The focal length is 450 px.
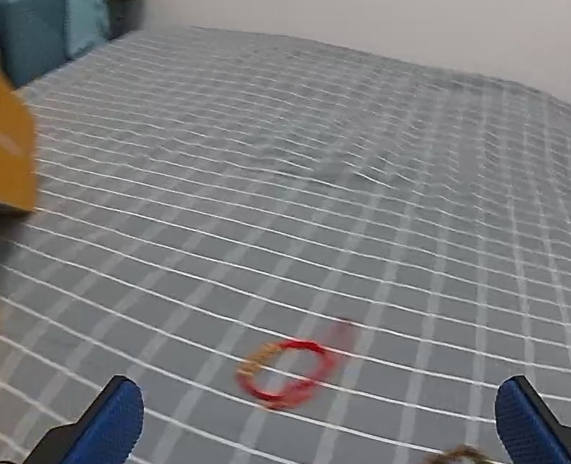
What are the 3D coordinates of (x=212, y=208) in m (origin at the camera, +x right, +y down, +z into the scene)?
(-0.089, -0.029, 0.537)

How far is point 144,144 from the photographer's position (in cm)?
68.7

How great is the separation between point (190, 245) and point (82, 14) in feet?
3.231

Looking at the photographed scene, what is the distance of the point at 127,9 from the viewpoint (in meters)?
1.240

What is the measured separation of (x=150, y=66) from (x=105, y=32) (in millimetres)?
337

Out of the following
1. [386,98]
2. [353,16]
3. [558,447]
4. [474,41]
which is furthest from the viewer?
[353,16]

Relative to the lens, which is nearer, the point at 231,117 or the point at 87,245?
the point at 87,245

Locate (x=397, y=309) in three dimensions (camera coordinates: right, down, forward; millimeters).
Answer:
(104, 72, 402)

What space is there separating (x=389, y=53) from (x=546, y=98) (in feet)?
1.402

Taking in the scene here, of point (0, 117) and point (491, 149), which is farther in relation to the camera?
point (491, 149)

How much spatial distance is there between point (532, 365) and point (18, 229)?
0.562 metres

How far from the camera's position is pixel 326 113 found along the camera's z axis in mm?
854

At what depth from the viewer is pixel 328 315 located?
15.29 inches

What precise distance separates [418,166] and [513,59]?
58.0 cm

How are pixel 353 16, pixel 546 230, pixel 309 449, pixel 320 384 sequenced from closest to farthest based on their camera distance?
1. pixel 309 449
2. pixel 320 384
3. pixel 546 230
4. pixel 353 16

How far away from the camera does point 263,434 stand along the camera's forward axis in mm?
279

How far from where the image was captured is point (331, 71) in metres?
1.001

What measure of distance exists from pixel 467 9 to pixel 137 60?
838mm

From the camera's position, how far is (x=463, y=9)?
967 mm

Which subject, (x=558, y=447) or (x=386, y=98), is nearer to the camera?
(x=558, y=447)

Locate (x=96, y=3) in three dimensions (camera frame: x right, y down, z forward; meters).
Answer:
(-0.554, -0.661, 1.084)

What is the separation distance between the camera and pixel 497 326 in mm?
388

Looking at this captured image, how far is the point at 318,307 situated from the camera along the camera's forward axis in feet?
1.308
